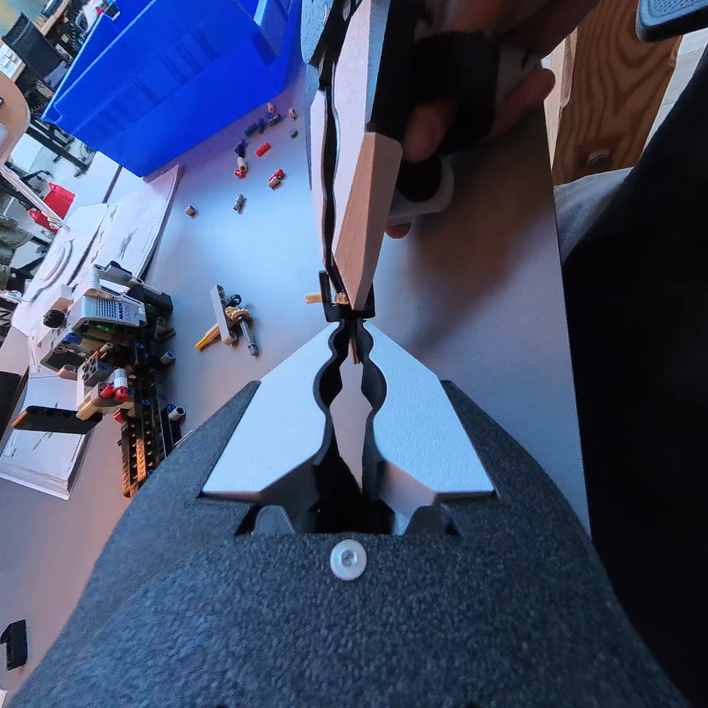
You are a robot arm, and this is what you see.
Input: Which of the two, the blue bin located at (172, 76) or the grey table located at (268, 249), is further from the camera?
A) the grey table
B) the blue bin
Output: B
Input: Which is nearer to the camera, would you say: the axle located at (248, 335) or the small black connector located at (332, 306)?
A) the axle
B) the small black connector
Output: B
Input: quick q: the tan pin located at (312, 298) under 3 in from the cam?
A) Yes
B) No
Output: B
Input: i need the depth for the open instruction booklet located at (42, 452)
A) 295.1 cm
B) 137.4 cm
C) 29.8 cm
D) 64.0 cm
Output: C
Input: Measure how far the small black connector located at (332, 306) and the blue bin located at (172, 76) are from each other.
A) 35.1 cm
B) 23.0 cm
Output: A
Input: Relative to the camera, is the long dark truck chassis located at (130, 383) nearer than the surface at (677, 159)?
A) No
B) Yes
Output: A
